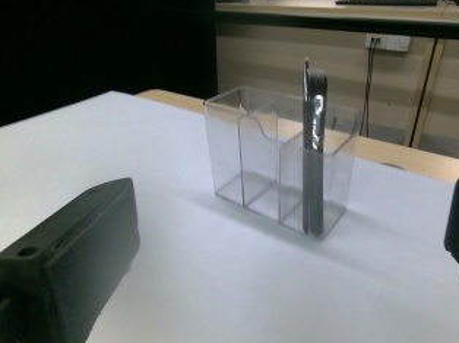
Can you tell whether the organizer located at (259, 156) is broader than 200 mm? no
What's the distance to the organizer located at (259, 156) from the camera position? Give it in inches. Close to 10.5 in.
